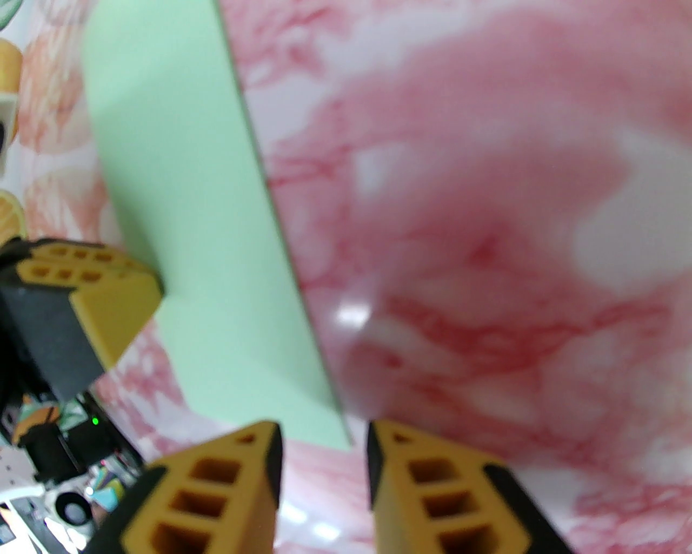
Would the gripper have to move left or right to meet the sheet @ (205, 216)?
Left
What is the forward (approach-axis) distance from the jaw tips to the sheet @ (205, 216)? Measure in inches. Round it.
2 in
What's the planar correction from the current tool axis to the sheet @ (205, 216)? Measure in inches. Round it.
Left by 2 in, then up by 2 in
